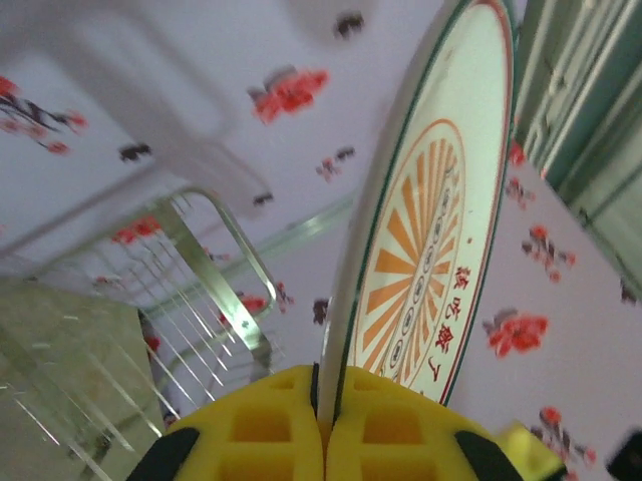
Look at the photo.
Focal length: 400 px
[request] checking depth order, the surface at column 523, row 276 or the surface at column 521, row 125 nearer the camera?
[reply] surface at column 523, row 276
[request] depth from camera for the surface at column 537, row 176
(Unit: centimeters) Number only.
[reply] 81.9
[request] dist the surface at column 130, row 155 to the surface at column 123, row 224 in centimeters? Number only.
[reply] 10.4
